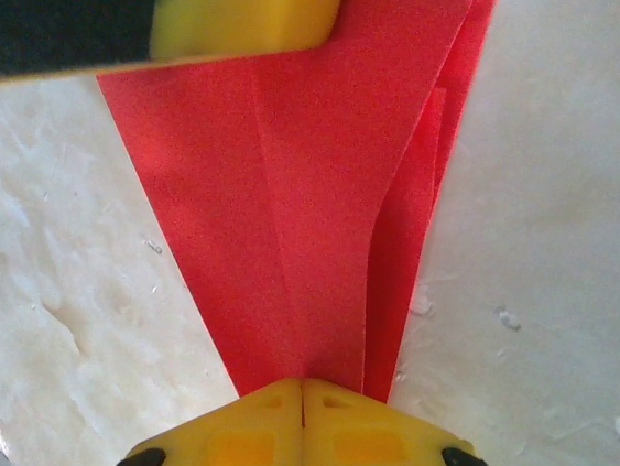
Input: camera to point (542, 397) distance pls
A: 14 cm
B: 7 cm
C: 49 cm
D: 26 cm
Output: B
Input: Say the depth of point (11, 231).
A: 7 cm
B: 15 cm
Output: B
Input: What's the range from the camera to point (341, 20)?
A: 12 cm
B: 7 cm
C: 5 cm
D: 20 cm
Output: B
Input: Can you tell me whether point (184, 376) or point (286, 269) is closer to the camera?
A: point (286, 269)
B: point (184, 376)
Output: A
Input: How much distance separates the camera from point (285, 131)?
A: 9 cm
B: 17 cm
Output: A
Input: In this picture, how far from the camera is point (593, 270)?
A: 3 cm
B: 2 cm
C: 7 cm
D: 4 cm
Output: C
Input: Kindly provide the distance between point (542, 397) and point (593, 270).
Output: 2 cm
